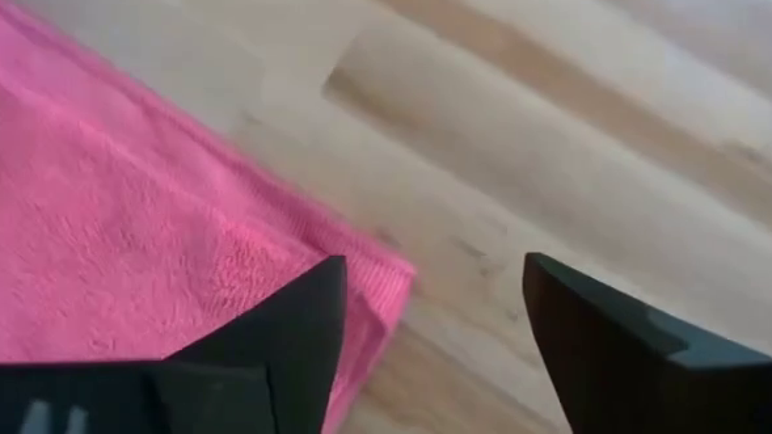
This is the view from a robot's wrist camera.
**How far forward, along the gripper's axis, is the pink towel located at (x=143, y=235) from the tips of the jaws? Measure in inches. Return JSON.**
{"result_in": 2.1}

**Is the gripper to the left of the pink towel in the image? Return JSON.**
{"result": false}

